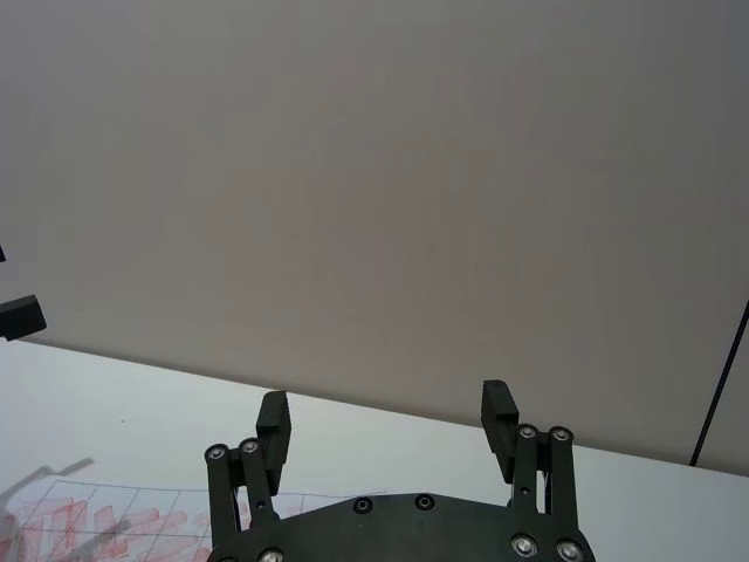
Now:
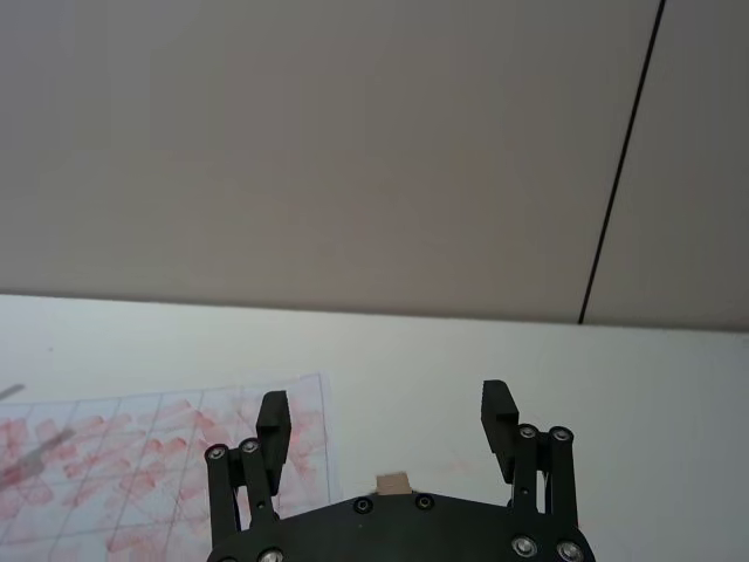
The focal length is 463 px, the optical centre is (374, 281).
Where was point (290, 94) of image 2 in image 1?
[384, 196]
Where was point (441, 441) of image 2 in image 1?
out of view
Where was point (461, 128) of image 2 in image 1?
[563, 242]
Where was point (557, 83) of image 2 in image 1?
[678, 204]
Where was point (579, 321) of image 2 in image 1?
[691, 463]
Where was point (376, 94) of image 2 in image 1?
[472, 202]
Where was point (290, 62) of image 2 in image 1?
[387, 166]
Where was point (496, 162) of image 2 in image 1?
[601, 280]
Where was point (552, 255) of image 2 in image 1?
[661, 386]
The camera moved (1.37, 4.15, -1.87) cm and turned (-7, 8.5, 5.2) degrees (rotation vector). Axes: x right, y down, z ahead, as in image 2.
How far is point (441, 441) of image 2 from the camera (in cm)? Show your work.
In image 1: out of view, so can't triangulate
Estimated depth ≈ 34.0 cm
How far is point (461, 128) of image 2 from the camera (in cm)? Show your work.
In image 1: (563, 242)
Lens distortion: small
Corrected for the turn = (563, 242) rotated by (7, -8.5, -5.2) degrees = (483, 174)
Parallax in y = 174 - 128 = 46 px
Pixels from centre = 174 - 281 = -107 px
Depth = (focal length × move down - pixels from centre × move ahead) / parallax = (463 × 4.15 - (-107) × (-1.87)) / 46 = (1921.45 - 200.09) / 46 = 1721.36 / 46 = 37.4 cm
